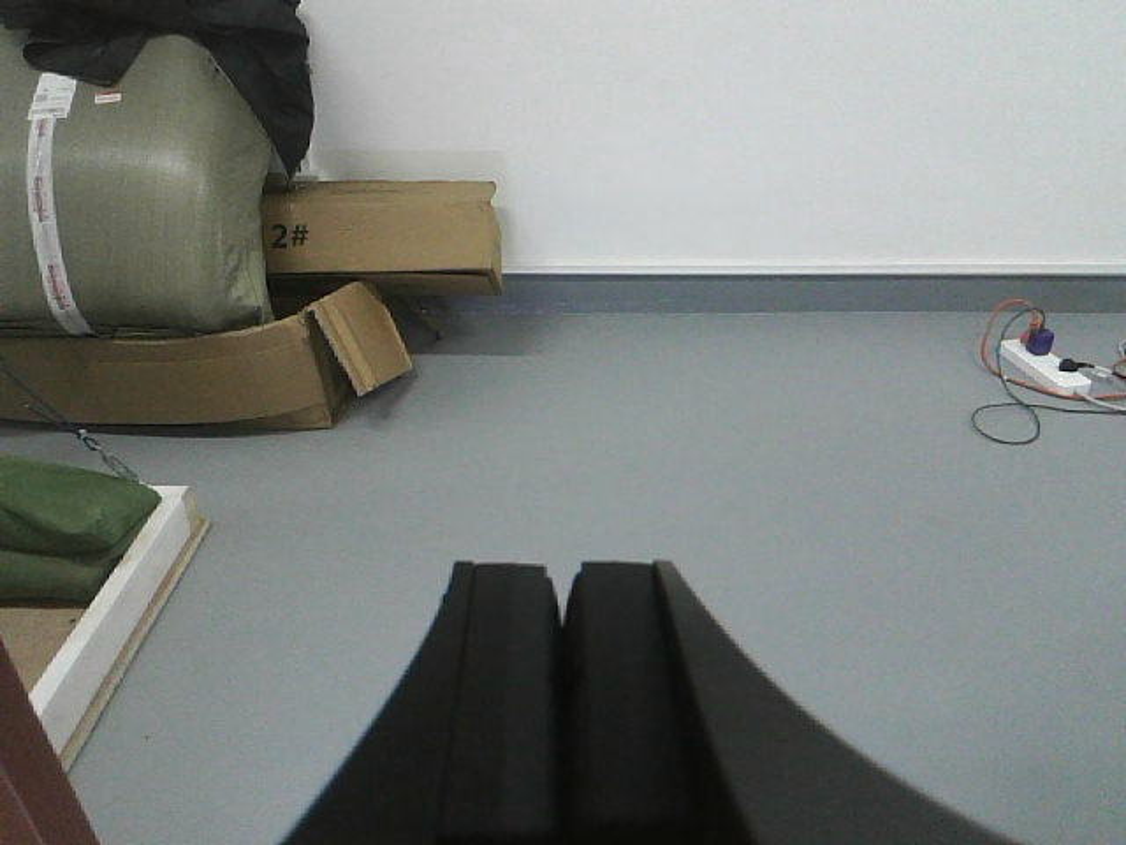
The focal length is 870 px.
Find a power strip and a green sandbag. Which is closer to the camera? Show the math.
Power strip: at (1042, 368), depth ≈ 192.3 cm
Green sandbag: at (73, 520), depth ≈ 129.9 cm
Comparison: 129.9 < 192.3
Closer: green sandbag
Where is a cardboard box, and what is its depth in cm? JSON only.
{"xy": [405, 236], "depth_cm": 186.7}
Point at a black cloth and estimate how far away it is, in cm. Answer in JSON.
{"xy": [88, 39], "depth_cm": 166.8}
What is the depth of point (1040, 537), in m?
1.494
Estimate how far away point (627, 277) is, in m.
2.194
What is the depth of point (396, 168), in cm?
207.9
